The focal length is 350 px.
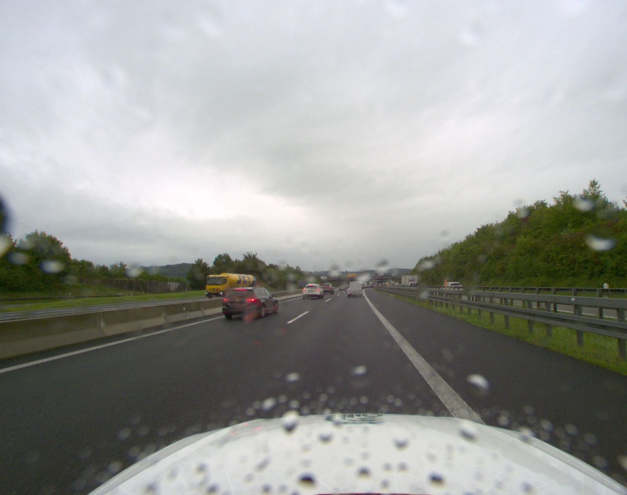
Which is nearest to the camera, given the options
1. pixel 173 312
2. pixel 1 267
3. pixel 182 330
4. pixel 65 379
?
pixel 65 379

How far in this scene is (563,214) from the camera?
40.7 m

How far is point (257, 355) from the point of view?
766 centimetres

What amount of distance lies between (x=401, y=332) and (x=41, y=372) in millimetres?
8547

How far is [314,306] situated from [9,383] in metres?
19.9

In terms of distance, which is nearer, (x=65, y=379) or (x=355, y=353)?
(x=65, y=379)

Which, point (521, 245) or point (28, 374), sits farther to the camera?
point (521, 245)

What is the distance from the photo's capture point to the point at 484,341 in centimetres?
834

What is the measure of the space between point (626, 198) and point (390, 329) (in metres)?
35.4

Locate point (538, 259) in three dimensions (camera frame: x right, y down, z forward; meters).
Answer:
(27.48, 1.41, 39.84)

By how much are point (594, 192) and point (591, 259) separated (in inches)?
404

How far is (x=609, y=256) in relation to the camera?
89.8 ft

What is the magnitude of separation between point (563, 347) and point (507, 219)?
69105mm

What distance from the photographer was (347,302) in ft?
98.6

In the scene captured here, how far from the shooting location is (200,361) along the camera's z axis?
7.13 m

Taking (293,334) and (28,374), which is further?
(293,334)

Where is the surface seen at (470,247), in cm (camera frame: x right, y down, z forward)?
(3265, 14, 6938)

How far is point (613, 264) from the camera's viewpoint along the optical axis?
26311mm

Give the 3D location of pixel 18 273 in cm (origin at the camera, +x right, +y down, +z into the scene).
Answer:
(-4405, 423, 5759)

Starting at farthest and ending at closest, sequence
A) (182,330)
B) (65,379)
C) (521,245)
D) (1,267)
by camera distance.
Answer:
(1,267) → (521,245) → (182,330) → (65,379)

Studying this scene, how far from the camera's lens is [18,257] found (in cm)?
6050

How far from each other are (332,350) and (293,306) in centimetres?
1730

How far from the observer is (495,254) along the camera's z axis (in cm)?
5199
